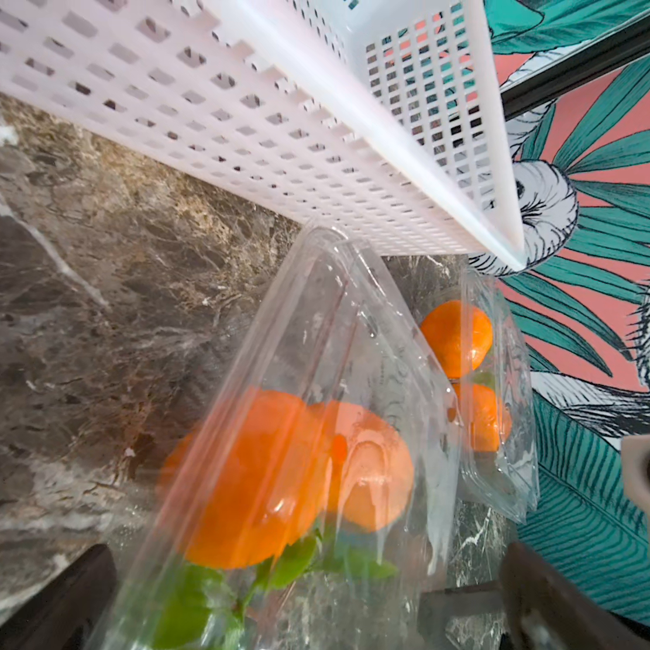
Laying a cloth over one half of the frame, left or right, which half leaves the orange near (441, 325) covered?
right
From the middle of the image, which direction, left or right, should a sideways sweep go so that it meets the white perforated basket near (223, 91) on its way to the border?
left
